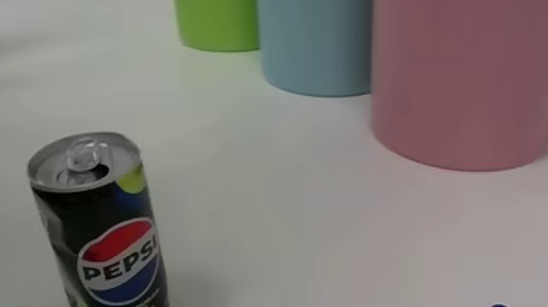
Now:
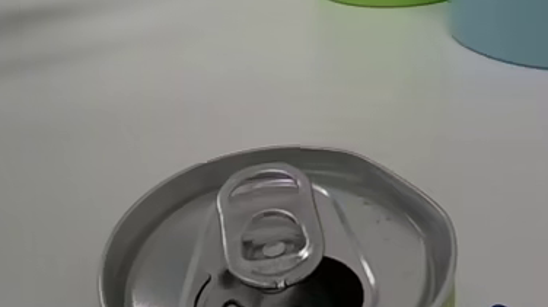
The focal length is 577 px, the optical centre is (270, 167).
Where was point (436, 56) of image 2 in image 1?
[248, 87]
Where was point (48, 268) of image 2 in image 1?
out of view
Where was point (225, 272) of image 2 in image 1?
[68, 169]
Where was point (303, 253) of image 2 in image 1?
[93, 162]
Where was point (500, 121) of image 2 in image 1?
[272, 128]
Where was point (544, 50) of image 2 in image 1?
[308, 83]
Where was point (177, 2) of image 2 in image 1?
[74, 44]
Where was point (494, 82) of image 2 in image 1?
[278, 104]
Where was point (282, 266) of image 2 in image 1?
[86, 165]
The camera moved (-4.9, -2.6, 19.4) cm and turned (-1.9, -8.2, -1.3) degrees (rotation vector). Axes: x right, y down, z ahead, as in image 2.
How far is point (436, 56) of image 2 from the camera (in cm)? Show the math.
Same point in image 1: (248, 87)
Lens distortion: small
Corrected for the turn = (248, 87) rotated by (1.9, 8.2, 1.3) degrees = (333, 67)
Parallax in x = 333 - 436 = -103 px
Pixels from centre = 333 - 270 = 63 px
Depth = (focal length × move right - pixels from centre × move ahead) / parallax = (577 × (-4.9) - 63 × 19.4) / (-103) = (-2827.3 - 1222.2) / (-103) = -4049.5 / (-103) = 39.3 cm
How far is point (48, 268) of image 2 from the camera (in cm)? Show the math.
Same point in image 1: out of view, so can't triangulate
Depth ≈ 24.1 cm
